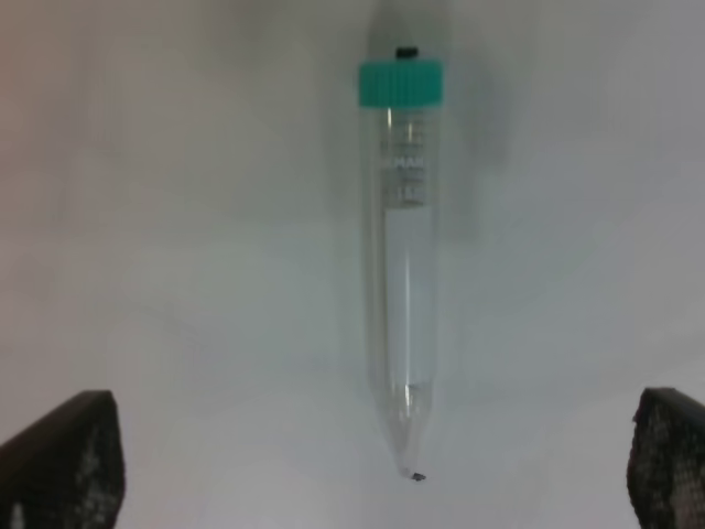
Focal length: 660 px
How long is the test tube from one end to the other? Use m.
0.130 m
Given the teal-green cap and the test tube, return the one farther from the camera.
the test tube
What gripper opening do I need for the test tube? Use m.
0.022 m
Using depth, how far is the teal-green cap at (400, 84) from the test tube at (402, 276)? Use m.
0.056 m
